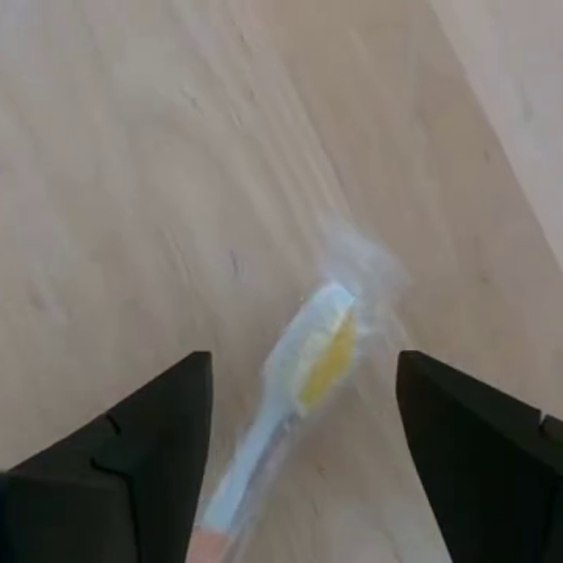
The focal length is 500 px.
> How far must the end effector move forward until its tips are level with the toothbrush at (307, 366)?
1.7 centimeters
